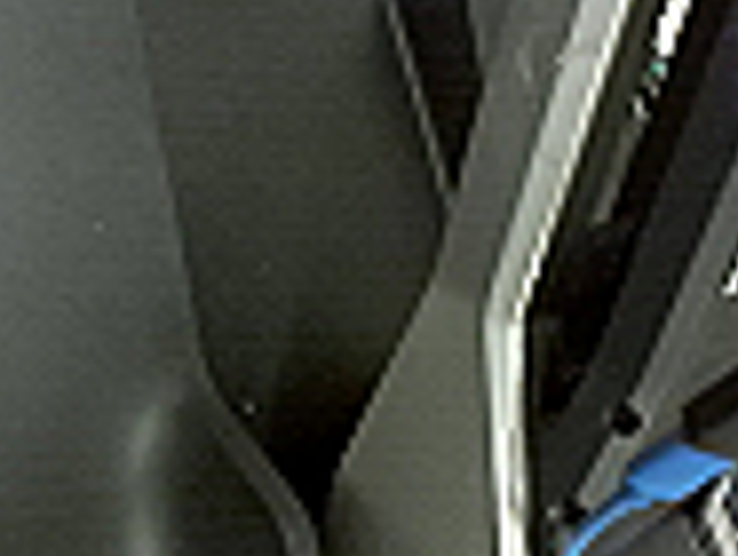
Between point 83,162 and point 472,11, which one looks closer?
point 83,162

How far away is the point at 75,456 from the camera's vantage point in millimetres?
218

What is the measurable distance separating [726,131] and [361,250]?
8.27 inches

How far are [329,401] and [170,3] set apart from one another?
18.6cm

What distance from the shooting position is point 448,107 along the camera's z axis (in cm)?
39.9

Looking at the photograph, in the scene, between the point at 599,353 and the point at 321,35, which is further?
the point at 321,35

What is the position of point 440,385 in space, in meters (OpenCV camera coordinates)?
(0.021, 0.031, 0.202)

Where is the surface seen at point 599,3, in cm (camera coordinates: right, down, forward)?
(5.3, -6.3, 16.6)

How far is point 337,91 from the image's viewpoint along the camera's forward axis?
14.53 inches

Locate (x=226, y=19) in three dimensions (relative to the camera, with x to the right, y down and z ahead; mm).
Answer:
(-65, -117, 337)

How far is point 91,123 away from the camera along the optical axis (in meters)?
0.24

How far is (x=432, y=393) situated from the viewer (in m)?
0.20

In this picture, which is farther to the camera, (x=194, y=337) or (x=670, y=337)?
(x=194, y=337)

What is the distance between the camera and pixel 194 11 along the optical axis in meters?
0.33

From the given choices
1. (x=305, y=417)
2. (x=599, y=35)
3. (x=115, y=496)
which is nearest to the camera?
(x=599, y=35)

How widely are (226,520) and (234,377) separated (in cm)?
7.7

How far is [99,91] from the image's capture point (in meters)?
0.24

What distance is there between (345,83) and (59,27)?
0.16m

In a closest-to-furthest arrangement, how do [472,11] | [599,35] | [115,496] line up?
[599,35], [115,496], [472,11]

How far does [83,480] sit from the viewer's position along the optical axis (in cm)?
21.8

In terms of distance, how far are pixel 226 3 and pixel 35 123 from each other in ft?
0.46

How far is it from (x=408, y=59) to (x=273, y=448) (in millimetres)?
234

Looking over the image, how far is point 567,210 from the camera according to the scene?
0.638 ft
